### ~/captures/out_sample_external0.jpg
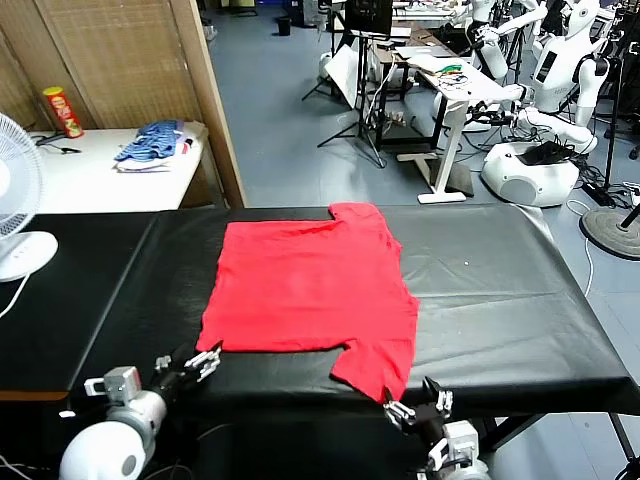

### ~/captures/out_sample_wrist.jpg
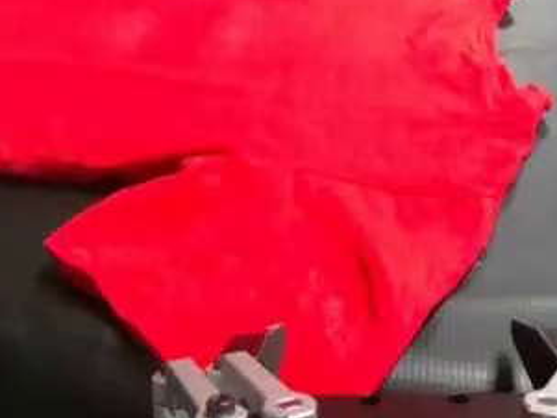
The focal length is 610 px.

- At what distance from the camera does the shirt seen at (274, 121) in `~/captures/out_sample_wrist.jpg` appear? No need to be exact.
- 35cm
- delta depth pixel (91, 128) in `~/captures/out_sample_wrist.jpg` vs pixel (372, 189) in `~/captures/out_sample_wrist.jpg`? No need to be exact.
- 6cm
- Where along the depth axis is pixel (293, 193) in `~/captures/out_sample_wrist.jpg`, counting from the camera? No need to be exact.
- 29cm
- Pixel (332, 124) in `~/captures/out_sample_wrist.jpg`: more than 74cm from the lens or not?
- no
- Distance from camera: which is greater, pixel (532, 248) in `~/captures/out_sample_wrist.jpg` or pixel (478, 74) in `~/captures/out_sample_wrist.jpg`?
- pixel (478, 74) in `~/captures/out_sample_wrist.jpg`
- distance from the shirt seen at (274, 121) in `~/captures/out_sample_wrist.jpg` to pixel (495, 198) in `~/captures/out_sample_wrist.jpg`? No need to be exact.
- 13cm
